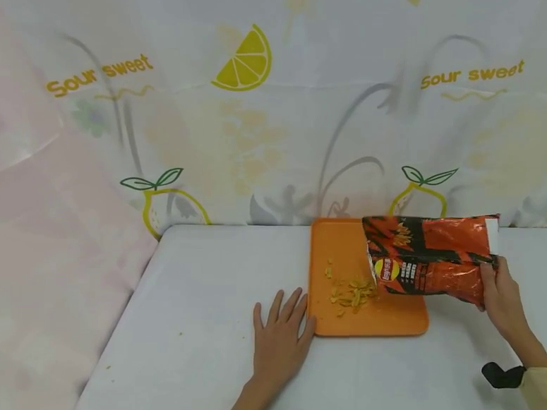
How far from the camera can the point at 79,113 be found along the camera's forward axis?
0.574 metres

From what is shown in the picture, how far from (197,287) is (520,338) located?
53.7 cm

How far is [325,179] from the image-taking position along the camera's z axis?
66.9 centimetres

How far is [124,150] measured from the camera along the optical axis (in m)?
0.654

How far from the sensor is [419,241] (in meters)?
0.524

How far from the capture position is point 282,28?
1.550 ft

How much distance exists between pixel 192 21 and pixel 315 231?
465 millimetres

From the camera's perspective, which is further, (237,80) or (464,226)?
(237,80)

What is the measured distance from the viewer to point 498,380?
1.332ft

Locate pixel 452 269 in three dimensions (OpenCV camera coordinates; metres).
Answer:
(0.284, 0.116, 0.491)

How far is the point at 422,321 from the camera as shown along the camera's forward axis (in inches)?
21.15

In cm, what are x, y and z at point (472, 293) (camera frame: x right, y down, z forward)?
(30.8, 15.5, 47.1)

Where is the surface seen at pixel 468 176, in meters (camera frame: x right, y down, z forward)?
(0.392, -0.064, 0.612)

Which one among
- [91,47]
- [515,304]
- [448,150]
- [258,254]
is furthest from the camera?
[258,254]

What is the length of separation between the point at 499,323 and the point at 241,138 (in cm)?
53.1

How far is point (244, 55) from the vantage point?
0.515 m

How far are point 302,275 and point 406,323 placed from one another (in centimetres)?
21.4

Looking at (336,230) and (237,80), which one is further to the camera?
(336,230)

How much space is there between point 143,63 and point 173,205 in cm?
33.9

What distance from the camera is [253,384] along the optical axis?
470 mm

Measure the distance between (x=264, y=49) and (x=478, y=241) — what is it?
18.07 inches

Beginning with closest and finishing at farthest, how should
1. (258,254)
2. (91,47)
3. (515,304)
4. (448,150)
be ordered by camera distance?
(515,304) < (91,47) < (448,150) < (258,254)

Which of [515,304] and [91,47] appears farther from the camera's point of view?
[91,47]
